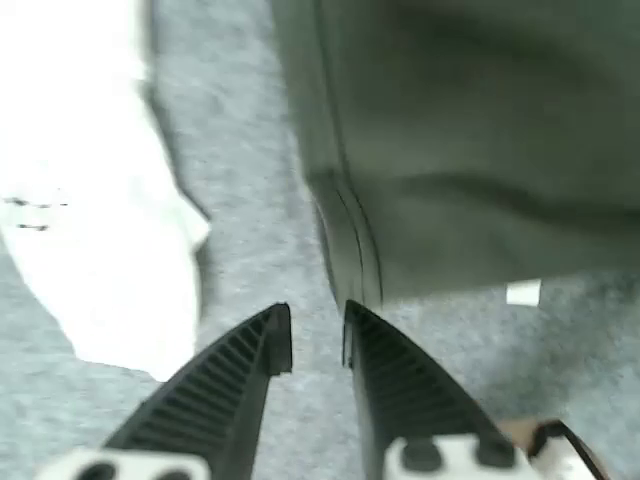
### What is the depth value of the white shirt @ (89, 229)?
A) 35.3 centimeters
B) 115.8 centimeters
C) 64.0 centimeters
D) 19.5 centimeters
D

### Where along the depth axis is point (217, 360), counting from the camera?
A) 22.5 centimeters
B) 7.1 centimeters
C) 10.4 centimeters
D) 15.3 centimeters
C

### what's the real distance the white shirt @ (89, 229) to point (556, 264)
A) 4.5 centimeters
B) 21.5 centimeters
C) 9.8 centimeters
B

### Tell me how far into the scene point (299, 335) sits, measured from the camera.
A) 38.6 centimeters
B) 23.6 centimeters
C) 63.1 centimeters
B

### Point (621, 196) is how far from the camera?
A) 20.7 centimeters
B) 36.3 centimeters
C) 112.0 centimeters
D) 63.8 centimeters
A

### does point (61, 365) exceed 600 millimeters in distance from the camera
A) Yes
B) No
B

